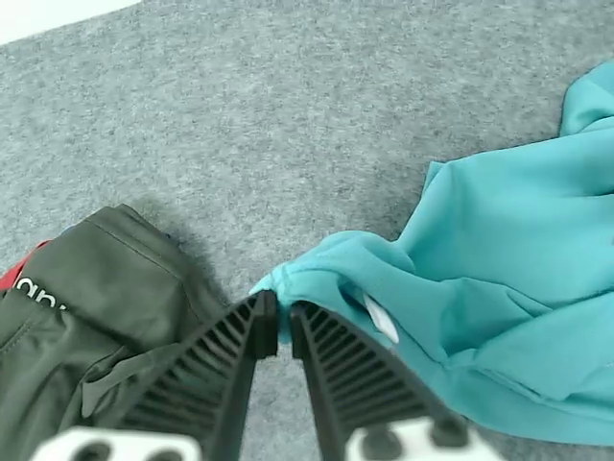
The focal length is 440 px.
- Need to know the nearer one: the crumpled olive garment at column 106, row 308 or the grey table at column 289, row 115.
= crumpled olive garment
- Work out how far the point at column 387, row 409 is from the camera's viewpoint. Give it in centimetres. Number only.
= 8.4
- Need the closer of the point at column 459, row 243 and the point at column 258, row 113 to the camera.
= point at column 459, row 243
